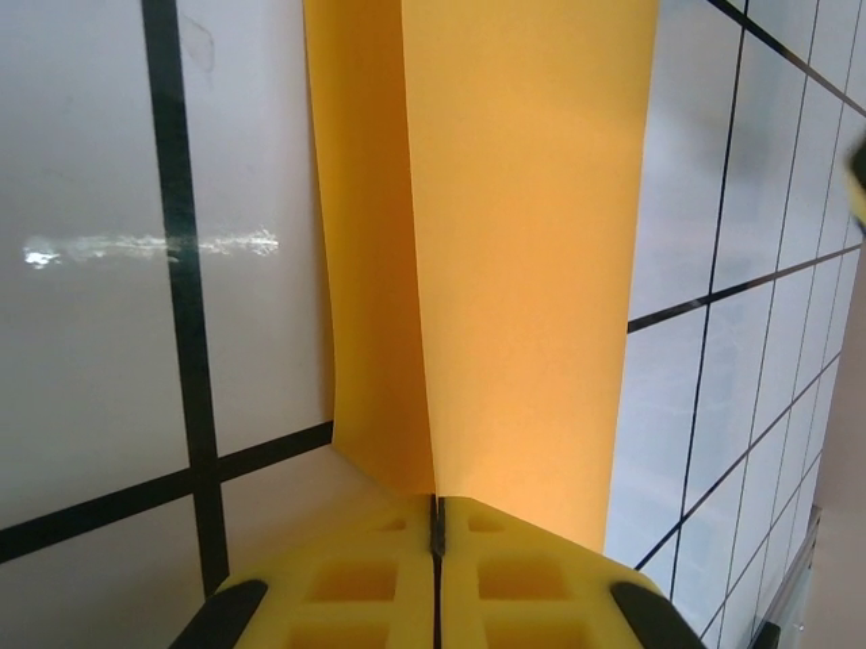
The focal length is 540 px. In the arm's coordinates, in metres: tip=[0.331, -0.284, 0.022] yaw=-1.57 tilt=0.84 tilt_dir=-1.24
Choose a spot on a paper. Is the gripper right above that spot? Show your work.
Paper: pixel (528, 244)
Where the gripper would land: (390, 497)
Offset right in the picture ~ 0.036 m
Offset up in the picture ~ 0.046 m
Picture right, in the arm's axes = (cos(yaw), sin(yaw)) = (cos(-1.57), sin(-1.57)) = (0.001, -1.000)
Picture up, in the arm's axes = (-sin(yaw), cos(yaw)) = (1.000, 0.001)
Move = offset right * picture right + offset up * picture up = 0.036 * (0.001, -1.000) + 0.046 * (1.000, 0.001) = (0.046, -0.036) m
New position = tip + move = (0.331, -0.284) + (0.046, -0.036) = (0.377, -0.320) m
Length of the move = sqrt(0.046**2 + (-0.036)**2) = 0.058 m
Lined up (within 0.02 m)? 0.058 >= 0.02, so no
